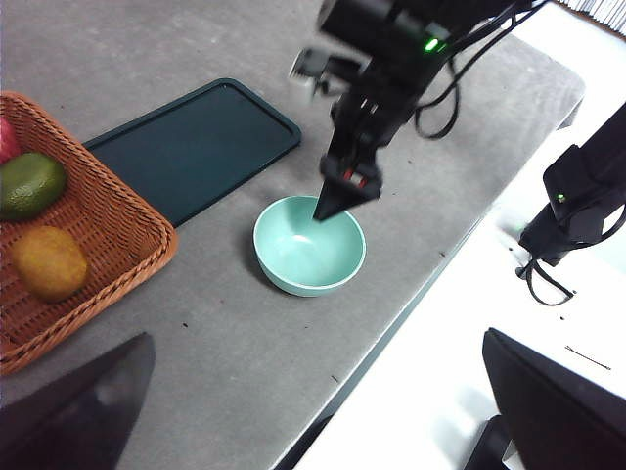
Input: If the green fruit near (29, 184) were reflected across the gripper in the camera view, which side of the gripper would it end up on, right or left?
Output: Right.
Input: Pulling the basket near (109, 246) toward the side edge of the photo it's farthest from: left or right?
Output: Right.
